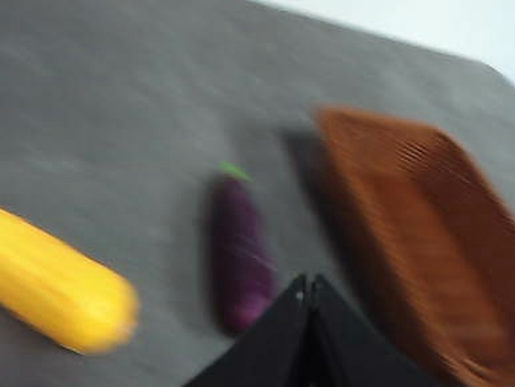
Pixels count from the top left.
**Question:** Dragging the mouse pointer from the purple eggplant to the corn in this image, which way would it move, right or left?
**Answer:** left

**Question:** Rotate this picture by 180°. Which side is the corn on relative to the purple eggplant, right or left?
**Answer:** right

